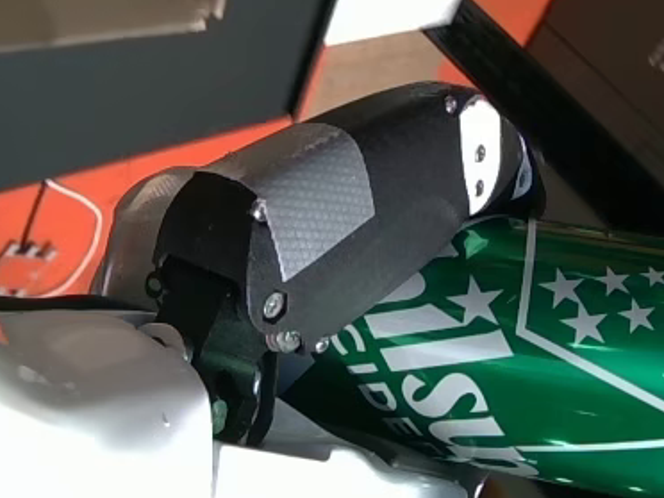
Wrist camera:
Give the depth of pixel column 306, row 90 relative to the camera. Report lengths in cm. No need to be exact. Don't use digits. Fifty-five centimetres.
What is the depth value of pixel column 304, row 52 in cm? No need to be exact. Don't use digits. Fifty-two centimetres.
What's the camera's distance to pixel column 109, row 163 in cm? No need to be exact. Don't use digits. Forty-eight centimetres.
